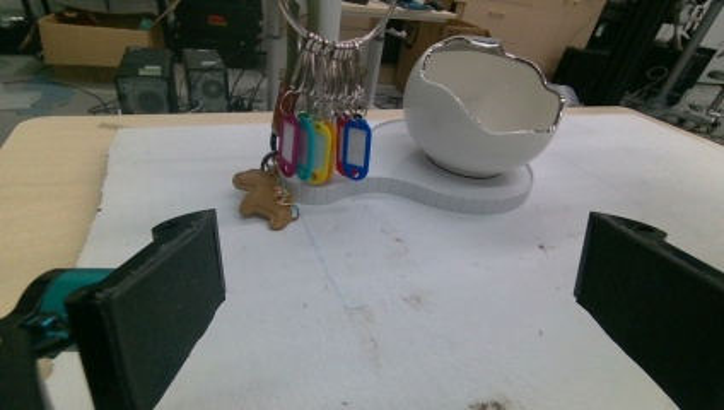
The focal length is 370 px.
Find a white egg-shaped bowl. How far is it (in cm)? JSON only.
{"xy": [484, 105], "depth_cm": 37.8}
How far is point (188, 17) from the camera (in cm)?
231.0
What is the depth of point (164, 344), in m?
0.07
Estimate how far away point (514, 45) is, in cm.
266.3
